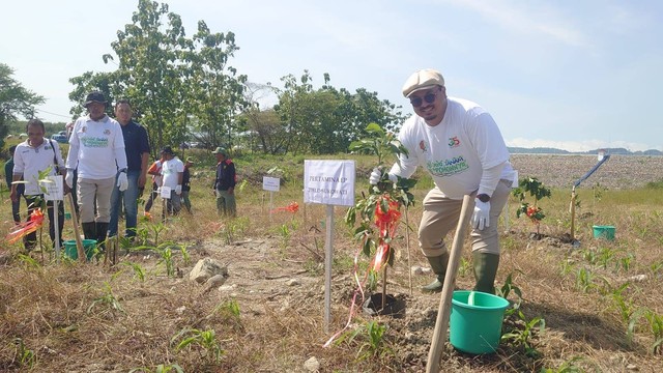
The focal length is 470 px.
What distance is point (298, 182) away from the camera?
51.2 ft

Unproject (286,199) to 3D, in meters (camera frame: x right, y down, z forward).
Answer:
(-1.19, 0.34, 12.41)

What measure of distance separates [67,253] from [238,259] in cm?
146

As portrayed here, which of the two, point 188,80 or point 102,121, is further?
point 188,80

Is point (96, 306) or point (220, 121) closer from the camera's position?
point (96, 306)

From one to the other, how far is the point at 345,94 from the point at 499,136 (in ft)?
113

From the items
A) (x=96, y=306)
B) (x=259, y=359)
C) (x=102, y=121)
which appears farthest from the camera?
(x=102, y=121)

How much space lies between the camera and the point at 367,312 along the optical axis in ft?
9.29

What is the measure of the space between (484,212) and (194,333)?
5.70ft

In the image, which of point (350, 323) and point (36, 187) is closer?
point (350, 323)

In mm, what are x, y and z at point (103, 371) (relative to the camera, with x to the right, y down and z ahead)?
(-1087, 880, 2240)

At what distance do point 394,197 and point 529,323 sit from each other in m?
0.99

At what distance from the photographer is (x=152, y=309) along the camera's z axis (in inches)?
108

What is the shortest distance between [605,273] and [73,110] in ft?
67.5

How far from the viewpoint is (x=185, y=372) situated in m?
2.19

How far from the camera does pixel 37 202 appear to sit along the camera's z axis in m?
3.84

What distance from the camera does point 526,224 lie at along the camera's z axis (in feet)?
24.5

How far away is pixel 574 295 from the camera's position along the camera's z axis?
334cm

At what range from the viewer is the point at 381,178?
2.87 meters

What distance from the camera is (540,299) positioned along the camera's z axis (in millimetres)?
3238

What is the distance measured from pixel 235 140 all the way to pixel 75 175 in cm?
1765

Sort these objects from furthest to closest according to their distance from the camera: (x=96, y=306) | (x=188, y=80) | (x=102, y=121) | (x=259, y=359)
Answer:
(x=188, y=80) > (x=102, y=121) > (x=96, y=306) > (x=259, y=359)

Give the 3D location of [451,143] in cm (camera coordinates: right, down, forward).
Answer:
(72, -26, 284)
